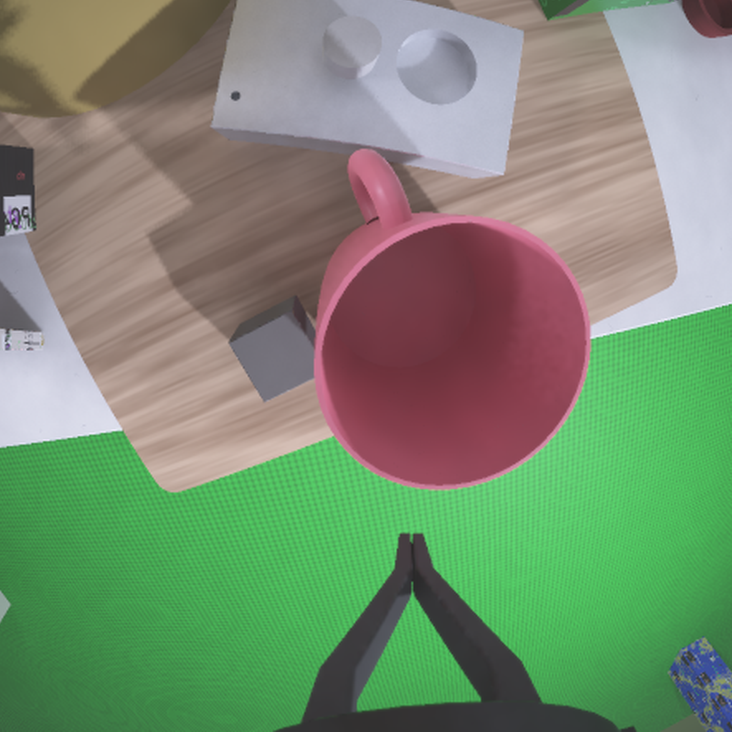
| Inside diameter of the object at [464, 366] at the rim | 83 millimetres |
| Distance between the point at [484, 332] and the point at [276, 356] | 99 millimetres |
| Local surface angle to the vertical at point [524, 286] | 1° |
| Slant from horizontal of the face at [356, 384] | 88° |
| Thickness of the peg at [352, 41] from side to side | 22 millimetres |
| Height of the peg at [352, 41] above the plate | 16 millimetres |
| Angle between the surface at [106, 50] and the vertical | 1° |
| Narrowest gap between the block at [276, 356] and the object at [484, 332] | 6 millimetres |
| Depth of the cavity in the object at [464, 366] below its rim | 105 millimetres |
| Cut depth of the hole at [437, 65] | 11 millimetres |
